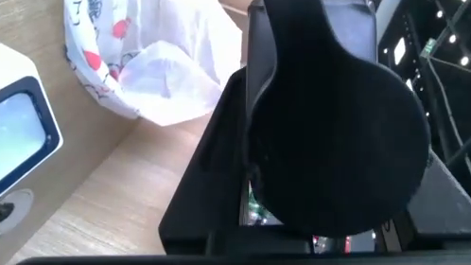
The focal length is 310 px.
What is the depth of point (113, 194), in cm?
48.8
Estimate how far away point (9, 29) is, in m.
0.28
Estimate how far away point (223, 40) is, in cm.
48.8
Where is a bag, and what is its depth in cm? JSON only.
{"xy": [154, 34], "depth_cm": 53.1}
